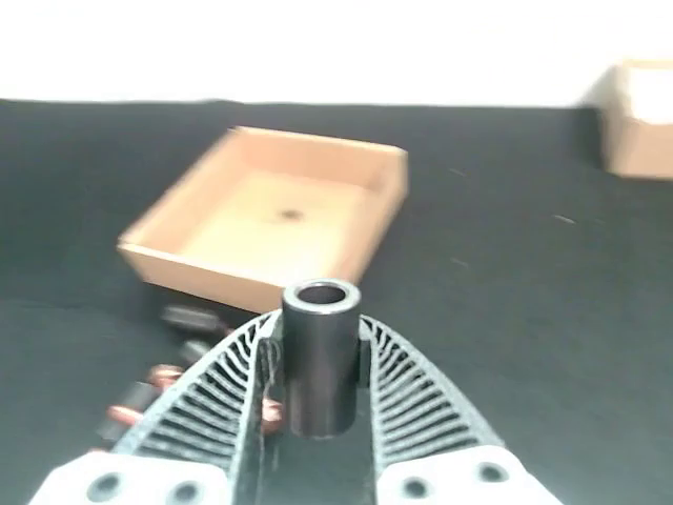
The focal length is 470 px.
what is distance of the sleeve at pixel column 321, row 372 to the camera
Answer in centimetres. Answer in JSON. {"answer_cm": 11.9}
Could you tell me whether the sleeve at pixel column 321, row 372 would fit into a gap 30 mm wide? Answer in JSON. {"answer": true}
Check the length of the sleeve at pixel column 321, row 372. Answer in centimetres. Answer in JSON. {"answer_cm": 4.2}
